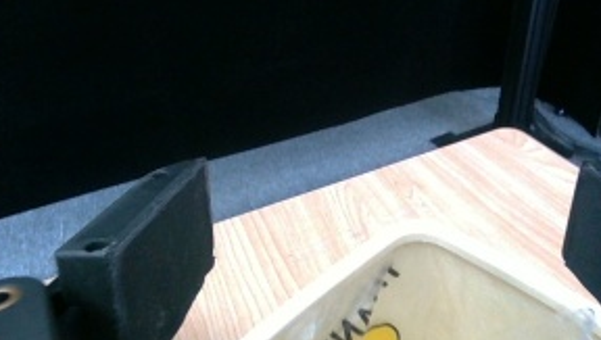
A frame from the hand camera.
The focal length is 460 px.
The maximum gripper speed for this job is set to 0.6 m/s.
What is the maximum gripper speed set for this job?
The maximum gripper speed is set to 0.6 m/s.
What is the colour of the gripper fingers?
Black or very dark grey
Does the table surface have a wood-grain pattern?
Yes, the table surface has a wood-grain pattern.
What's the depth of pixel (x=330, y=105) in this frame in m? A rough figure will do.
approximately 1.39 metres
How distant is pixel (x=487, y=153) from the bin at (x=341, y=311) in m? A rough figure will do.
approximately 0.37 metres
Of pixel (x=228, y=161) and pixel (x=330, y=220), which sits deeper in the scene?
pixel (x=228, y=161)
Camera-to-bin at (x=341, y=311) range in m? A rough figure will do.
approximately 0.24 metres
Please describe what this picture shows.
Two dark gripper fingers are positioned above a pale, open container with black markings and a yellow shape inside, on a table with a light wood-grain surface.
